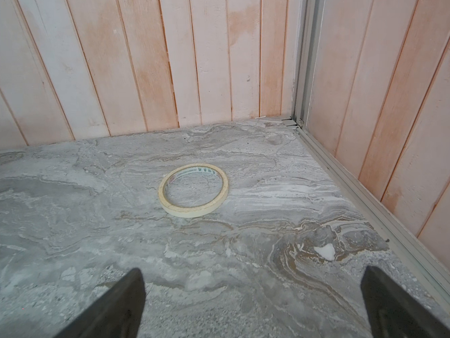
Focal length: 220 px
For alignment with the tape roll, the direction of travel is left.
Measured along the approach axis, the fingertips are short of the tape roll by 15 centimeters.
